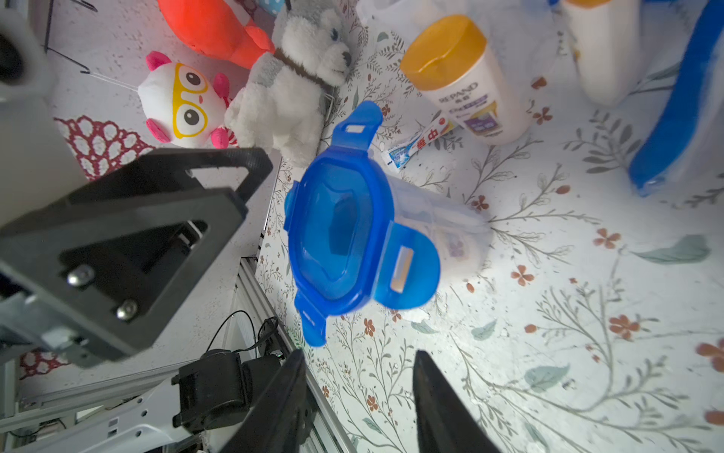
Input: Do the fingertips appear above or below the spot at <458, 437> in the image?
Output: above
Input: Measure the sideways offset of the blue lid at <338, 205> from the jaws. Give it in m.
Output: 0.012 m left
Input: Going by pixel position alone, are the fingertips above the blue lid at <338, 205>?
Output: no
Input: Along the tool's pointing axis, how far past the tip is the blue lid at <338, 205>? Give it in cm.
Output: 6.3 cm
